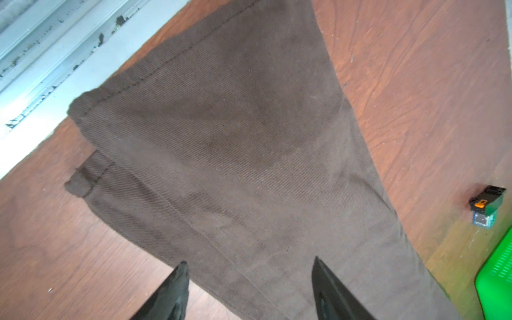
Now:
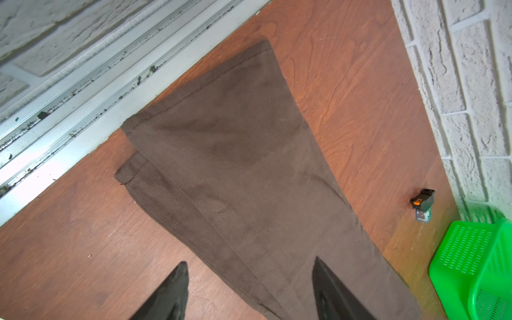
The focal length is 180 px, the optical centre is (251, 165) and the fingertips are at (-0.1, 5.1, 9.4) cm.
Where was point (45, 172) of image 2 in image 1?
out of view
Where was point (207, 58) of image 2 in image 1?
[200, 0]
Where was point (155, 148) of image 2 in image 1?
[122, 145]
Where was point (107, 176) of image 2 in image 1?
[59, 187]
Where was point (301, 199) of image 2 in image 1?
[335, 210]
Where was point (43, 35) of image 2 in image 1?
out of view
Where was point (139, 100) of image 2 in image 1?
[100, 70]
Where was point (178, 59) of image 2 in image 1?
[156, 4]
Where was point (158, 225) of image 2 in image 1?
[138, 248]
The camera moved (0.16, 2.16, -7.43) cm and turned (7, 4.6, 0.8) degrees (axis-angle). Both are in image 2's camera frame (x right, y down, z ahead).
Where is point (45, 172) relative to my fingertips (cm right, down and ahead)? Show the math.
In image 1: out of view, so can't triangulate
Estimated depth ≈ 18.8 cm
Right of the camera ≈ -21.6 cm
Down from the camera ≈ 0.6 cm
Offset = (right, down, depth) − fingertips = (-21.6, 0.6, 18.8) − (-0.1, 5.1, 9.4) = (-21.5, -4.5, 9.4) cm
Would the fingertips close on that exact spot? no
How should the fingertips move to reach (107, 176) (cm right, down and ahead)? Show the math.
In image 1: (59, 187)
Lens distortion: small
With the camera's turn undone = (59, 187) rotated by (-7, -4.6, -0.8) degrees = (20, 216)
Parallax in x = 20 − 107 = -87 px
Pixels from centre = 20 − 251 = -231 px
Depth = (focal length × move right − pixels from centre × move ahead) / parallax = (180 × 0.16 − (-231) × (-7.43)) / (-87) = (28.8 − 1716.33) / (-87) = -1687.53 / (-87) = 19.4 cm
Right of the camera ≈ -15.6 cm
Down from the camera ≈ 1.0 cm
Offset = (right, down, depth) − fingertips = (-15.6, 1.0, 19.4) − (-0.1, 5.1, 9.4) = (-15.5, -4.1, 10.0) cm
Would the fingertips close on that exact spot? no
